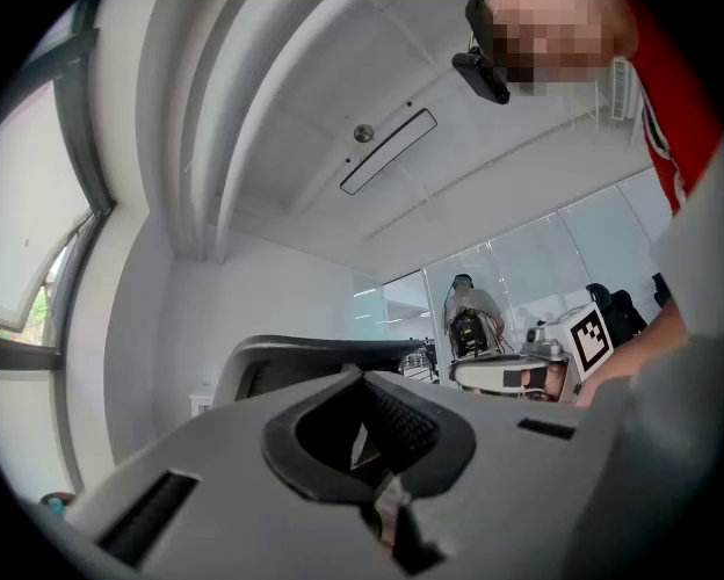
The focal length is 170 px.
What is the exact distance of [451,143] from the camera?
1994 mm

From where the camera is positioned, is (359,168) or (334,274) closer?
(359,168)

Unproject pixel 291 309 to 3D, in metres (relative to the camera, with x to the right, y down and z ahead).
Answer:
(-1.011, 0.277, 2.417)

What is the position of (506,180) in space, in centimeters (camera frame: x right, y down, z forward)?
(233.5, -177.7, 206.9)

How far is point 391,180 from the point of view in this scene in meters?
2.644

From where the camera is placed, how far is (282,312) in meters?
2.306

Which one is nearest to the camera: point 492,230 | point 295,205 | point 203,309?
point 203,309

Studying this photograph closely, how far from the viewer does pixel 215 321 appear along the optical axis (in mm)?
1663

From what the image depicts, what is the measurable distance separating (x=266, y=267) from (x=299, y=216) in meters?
1.280

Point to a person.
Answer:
(485,301)

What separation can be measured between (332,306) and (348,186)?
1.887 meters

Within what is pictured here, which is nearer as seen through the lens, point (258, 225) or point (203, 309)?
point (203, 309)

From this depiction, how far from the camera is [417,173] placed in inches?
98.96

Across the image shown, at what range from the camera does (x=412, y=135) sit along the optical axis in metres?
1.601

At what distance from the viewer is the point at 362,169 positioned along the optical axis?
6.748 feet

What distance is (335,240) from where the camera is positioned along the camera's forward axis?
341.2 centimetres

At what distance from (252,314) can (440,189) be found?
142.37 inches

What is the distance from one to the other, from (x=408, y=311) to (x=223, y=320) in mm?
3338
